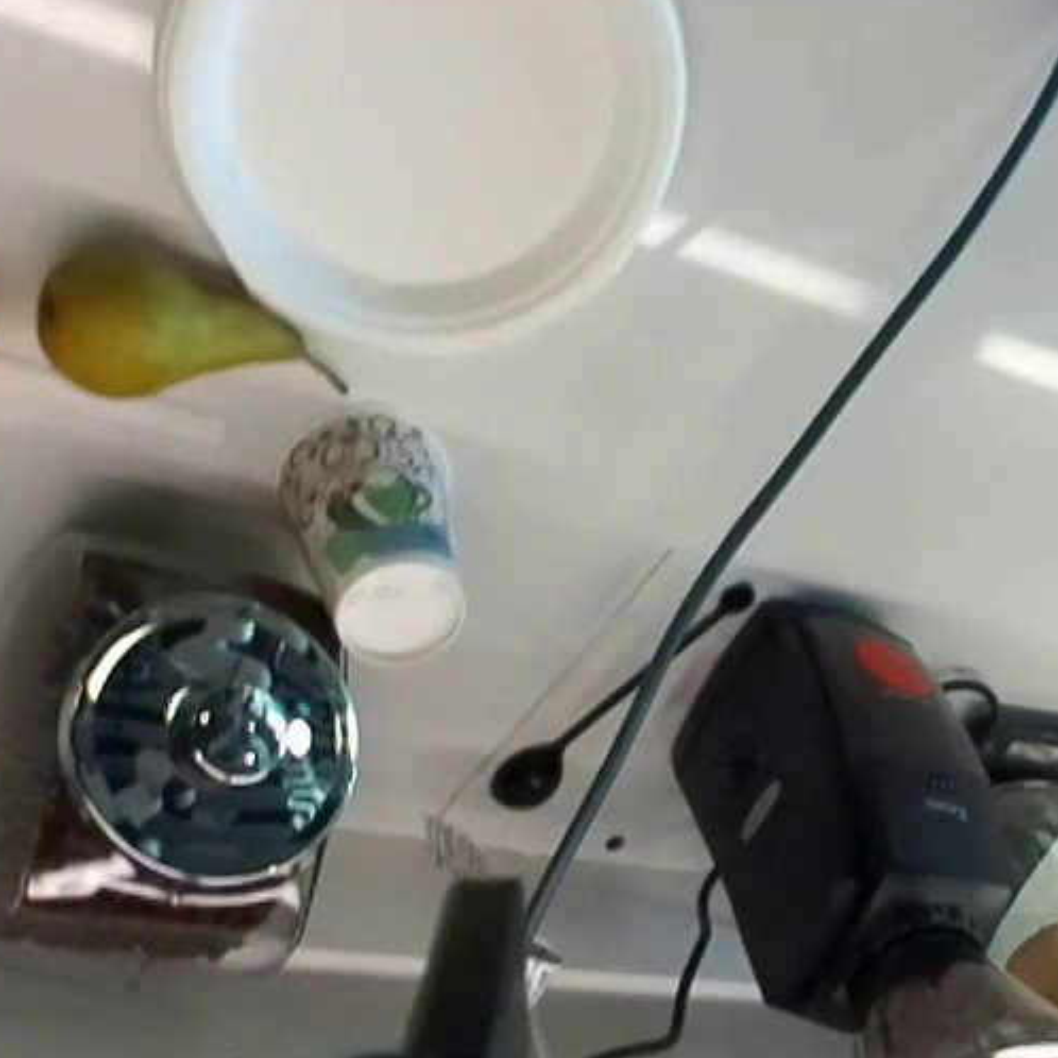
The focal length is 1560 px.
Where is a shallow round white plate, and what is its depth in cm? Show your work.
Pixel: (428, 117)
Opposite edges: (177, 161), (674, 161)
Span in the image = 674 - 177 = 497 px
Physical span: about 21.7 cm
Distance from the camera = focal length * physical span / span in the image = 1560 * 21.7 / 497 = 68.1 cm
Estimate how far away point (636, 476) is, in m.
0.84
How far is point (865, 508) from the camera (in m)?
0.90
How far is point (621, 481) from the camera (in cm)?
83.9
